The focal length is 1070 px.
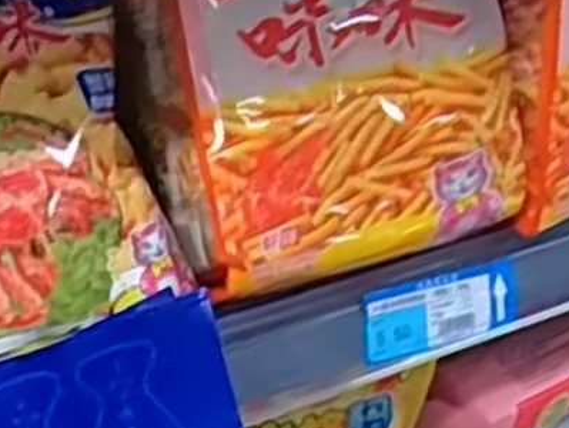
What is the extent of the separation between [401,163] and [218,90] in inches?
4.00

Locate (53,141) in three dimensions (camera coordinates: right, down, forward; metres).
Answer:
(-0.095, -0.030, 0.441)

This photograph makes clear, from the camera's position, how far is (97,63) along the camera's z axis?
18.33 inches

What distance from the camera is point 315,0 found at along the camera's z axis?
1.602 feet

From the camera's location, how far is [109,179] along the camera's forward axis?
465 millimetres

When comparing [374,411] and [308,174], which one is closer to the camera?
[308,174]

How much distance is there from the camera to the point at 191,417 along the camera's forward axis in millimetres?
258

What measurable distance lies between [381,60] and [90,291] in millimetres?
176

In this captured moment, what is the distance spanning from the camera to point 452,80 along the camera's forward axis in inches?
20.79

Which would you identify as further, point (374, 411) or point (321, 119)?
point (374, 411)

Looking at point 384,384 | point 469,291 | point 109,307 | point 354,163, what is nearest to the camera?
point 109,307

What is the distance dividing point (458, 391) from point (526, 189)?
197 millimetres

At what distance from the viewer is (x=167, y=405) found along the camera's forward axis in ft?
0.837

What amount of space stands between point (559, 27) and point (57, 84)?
0.247m

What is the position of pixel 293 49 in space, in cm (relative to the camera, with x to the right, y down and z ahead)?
(0.4, -7.5, 49.0)

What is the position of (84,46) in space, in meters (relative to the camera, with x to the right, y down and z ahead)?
(-0.086, -0.072, 0.464)

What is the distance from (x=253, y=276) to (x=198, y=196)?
1.71 inches

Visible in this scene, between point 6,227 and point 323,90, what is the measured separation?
0.514 ft

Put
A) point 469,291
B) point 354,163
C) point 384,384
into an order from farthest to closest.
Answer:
point 384,384 → point 469,291 → point 354,163

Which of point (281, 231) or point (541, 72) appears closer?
point (281, 231)

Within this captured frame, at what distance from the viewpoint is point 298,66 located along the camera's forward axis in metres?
0.491

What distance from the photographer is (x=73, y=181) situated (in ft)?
1.450

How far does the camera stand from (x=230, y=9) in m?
0.471
